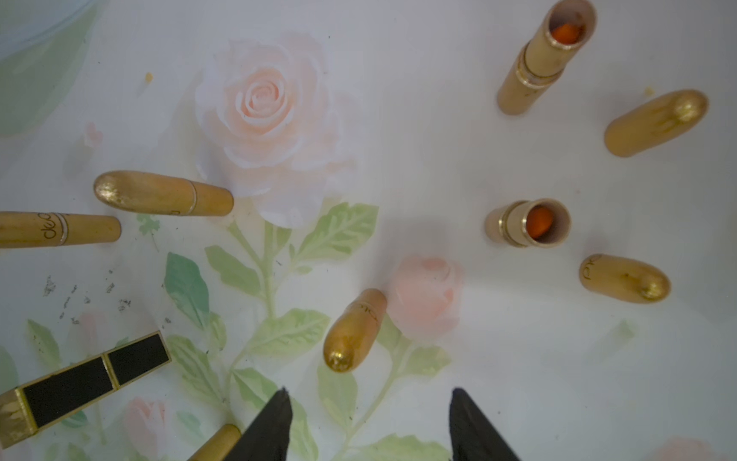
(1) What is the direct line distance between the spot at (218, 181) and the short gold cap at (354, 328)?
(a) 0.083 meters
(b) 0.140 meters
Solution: (b)
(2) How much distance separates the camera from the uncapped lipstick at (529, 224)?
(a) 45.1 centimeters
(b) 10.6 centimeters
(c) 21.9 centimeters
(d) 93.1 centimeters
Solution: (b)
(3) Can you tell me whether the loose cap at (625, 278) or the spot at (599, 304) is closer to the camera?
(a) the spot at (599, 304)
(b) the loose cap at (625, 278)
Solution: (b)
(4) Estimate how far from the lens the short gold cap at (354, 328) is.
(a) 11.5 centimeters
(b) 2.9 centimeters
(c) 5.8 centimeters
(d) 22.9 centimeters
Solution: (a)
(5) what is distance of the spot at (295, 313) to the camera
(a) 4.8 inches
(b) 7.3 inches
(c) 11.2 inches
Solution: (b)
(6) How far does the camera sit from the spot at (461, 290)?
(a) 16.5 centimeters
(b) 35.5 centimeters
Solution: (a)
